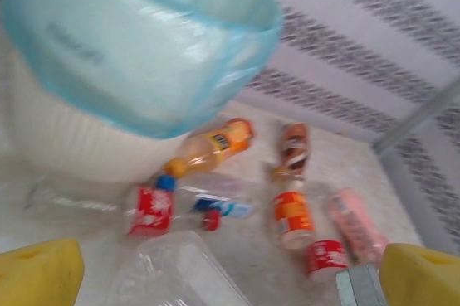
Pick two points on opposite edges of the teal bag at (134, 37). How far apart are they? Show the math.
Physical size ≈ 24.9 cm
Endpoints: (10, 37), (279, 37)
Size in the image = 279 - 10 = 269 px
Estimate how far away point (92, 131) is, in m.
0.322
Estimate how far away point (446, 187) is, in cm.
83.8
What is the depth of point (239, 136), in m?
0.587
